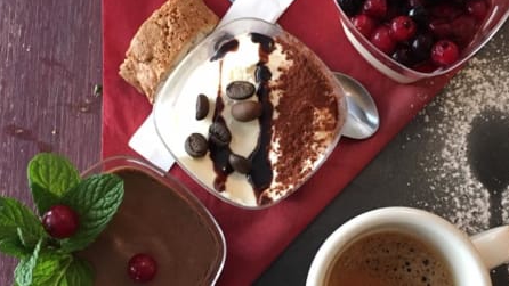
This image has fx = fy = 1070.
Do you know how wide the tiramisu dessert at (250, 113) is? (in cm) 8.1 centimeters
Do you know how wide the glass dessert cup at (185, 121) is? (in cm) 7.6 centimeters
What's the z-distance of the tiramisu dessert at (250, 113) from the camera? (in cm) 45.2 centimeters
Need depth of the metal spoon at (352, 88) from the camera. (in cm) 47.1 centimeters
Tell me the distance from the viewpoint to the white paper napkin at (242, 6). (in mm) 475 millimeters
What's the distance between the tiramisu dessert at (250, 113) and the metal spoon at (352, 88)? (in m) 0.048 meters
